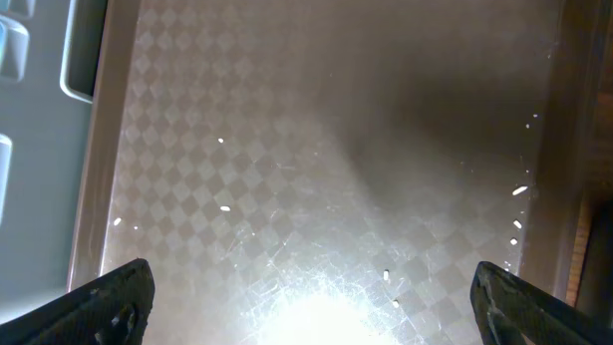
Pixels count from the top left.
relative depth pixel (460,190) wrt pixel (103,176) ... -8.0 centimetres
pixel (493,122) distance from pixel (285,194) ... 12.1 centimetres
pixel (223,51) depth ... 21.8 centimetres
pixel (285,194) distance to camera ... 20.0 centimetres
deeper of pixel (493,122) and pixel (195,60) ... pixel (195,60)
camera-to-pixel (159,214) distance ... 23.0 centimetres
